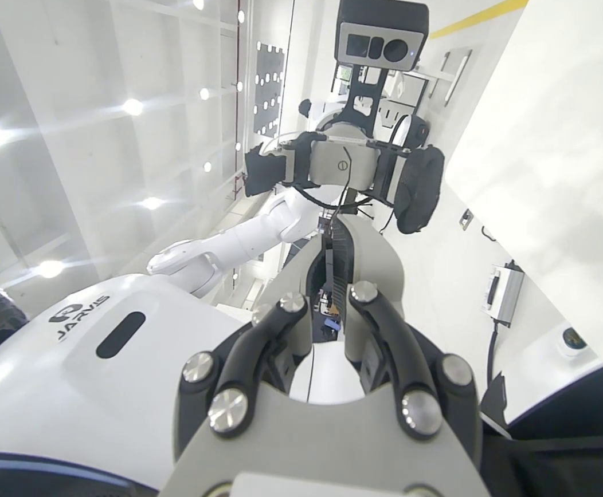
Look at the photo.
For this image, determine the depth of pixel (203,98). A rough figure will do. ~5.8m.
Which is closer to where the photo was taken from, pixel (527,277) or pixel (223,124)? Pixel (527,277).
For this image, is the camera closer to pixel (155,170) or not, when compared with pixel (32,152)? No.
In this picture, how far from the camera is pixel (109,10)? A rough figure will do. ~3.9m.
Tell me the distance from the viewpoint to pixel (30,128). A rough figure will do. ~3.6m.
Using depth, how far is pixel (109,10) from pixel (32,152)? A rough figure will do. ~2.4m.
